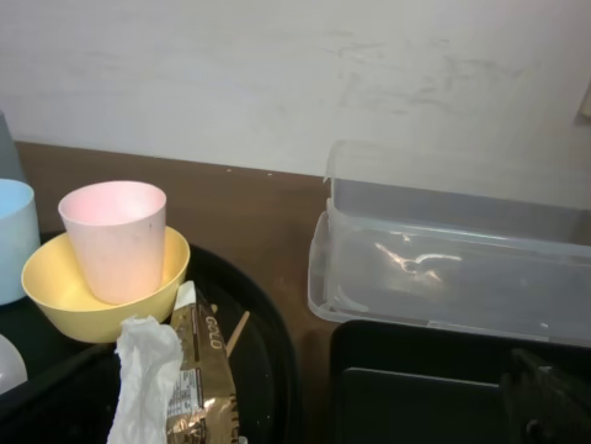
Q1. Tapping the pink cup on its left edge sends it which way, toward the centre or away from the centre of the image?
A1. toward the centre

Q2. Is the gripper's left side, from the camera's view, the side facing the pink cup?
A2. yes

